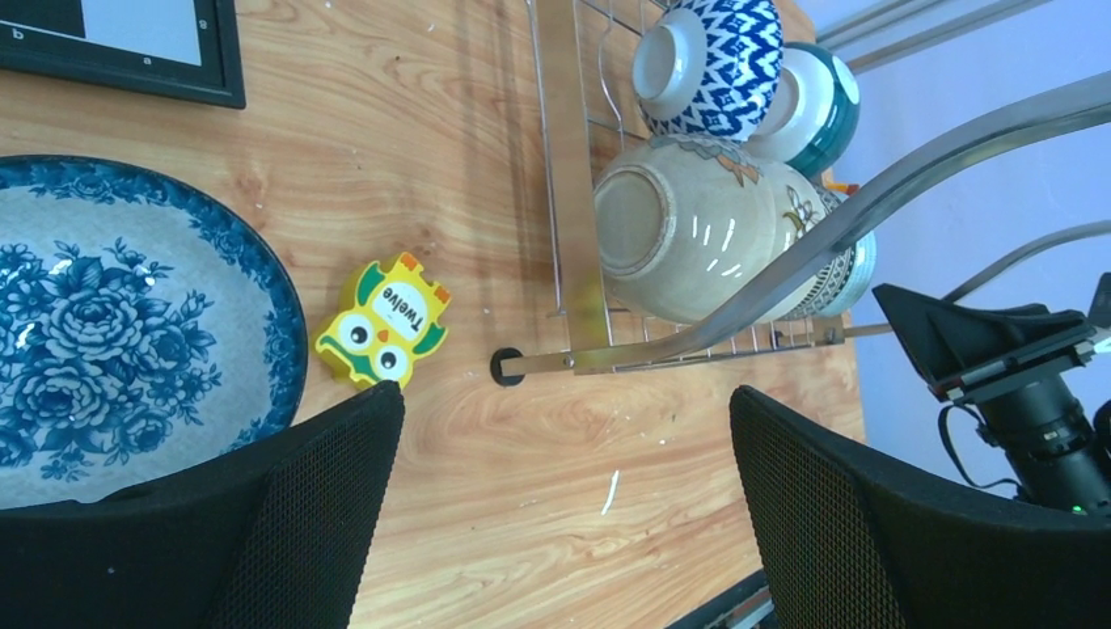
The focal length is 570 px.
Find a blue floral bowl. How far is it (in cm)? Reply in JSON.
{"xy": [156, 341], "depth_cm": 21.2}
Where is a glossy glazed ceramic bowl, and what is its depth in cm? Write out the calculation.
Pixel: (696, 215)
Edge pixels: (606, 285), (751, 160)
Size in the image = √((751 − 606)² + (285 − 160)²) = 191 px
Physical size ≈ 10.2 cm
Depth = focal length × physical size / size in the image = 570 × 10.2 / 191 = 30.4 cm
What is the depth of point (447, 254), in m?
0.327
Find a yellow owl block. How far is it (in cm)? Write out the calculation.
Pixel: (383, 333)
Edge pixels: (336, 377), (423, 279)
Size in the image = √((423 − 336)² + (377 − 279)²) = 131 px
Physical size ≈ 6.4 cm
Depth = focal length × physical size / size in the image = 570 × 6.4 / 131 = 27.8 cm
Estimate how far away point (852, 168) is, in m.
0.848
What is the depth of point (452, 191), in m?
0.335
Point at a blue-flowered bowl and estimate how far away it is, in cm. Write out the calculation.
Pixel: (708, 58)
Edge pixels: (634, 60), (779, 72)
Size in the image = √((779 − 634)² + (72 − 60)²) = 145 px
Physical size ≈ 9.5 cm
Depth = focal length × physical size / size in the image = 570 × 9.5 / 145 = 37.3 cm
